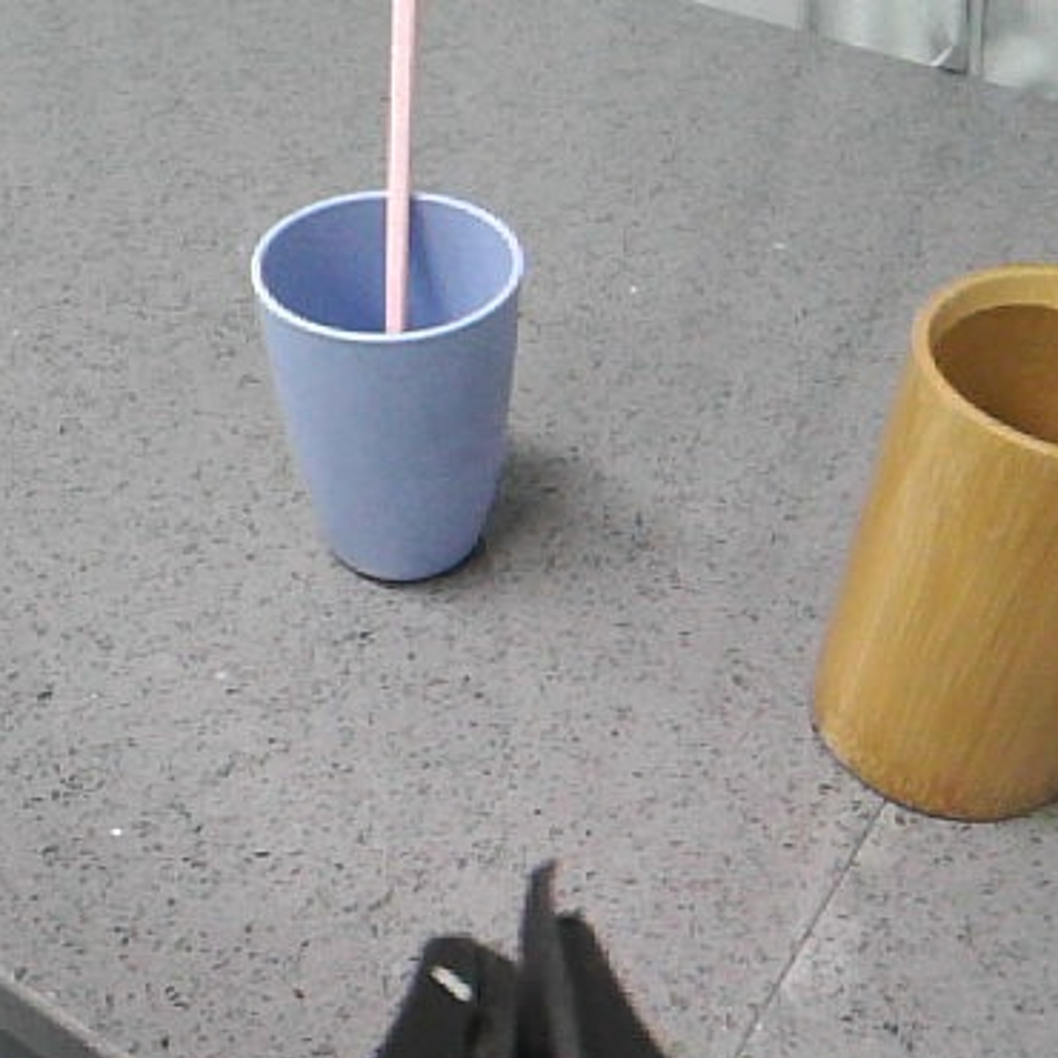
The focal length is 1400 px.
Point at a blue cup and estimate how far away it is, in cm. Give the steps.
Pixel: (396, 416)
Opposite edges: (275, 386), (510, 386)
Span in pixels = 510 - 275 = 235 px
True span: about 6.9 cm
Distance from the camera = focal length * true span / span in pixels = 1400 * 6.9 / 235 = 41.1 cm
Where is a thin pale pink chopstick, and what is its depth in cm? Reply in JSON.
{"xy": [401, 250], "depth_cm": 43.1}
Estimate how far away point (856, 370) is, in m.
0.552
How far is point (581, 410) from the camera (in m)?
0.533
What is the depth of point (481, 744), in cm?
42.0
